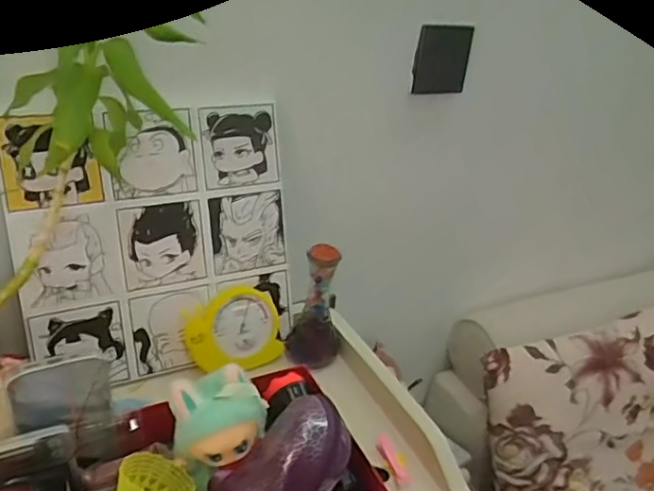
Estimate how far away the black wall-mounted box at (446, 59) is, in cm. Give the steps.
Opposite edges: (442, 24), (442, 93)
Real span ≈ 8.9 cm
Apparent span = 93 - 24 = 69 px
Focal length ≈ 590 px
Depth = focal length * real span / apparent span = 590 * 8.9 / 69 = 76.1 cm
